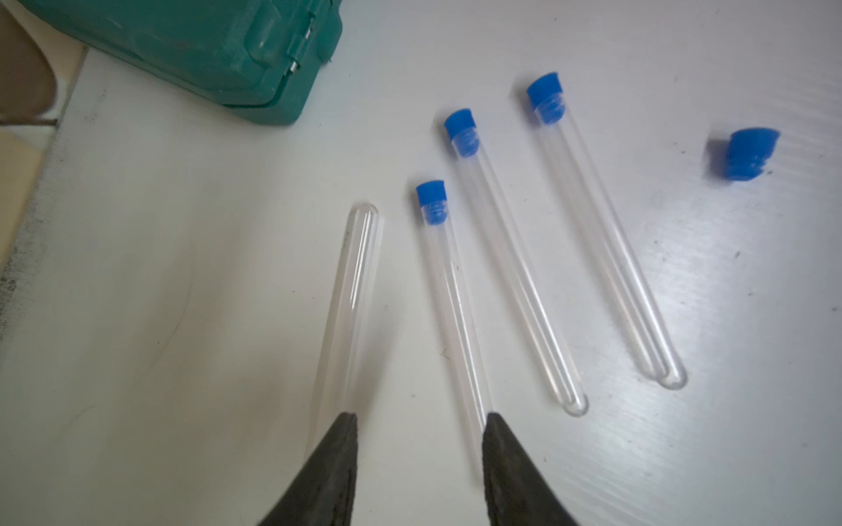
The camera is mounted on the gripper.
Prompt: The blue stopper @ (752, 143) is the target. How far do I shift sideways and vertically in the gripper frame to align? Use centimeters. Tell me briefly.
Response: The gripper should go 16.1cm to the right and 7.2cm up.

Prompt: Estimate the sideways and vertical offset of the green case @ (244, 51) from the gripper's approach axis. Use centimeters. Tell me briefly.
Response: Go 8.1cm to the left and 10.8cm up.

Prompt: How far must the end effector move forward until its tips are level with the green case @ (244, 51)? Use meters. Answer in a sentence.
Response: Only counting the approach direction, the green case @ (244, 51) is forward of the fingertip plane by 0.099m.

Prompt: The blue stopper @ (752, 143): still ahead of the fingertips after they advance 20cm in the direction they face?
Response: nope

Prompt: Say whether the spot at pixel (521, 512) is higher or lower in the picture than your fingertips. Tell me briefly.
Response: The spot at pixel (521, 512) is lower in the picture.

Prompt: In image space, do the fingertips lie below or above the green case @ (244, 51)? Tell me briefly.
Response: In the picture, the fingertips are below the green case @ (244, 51).

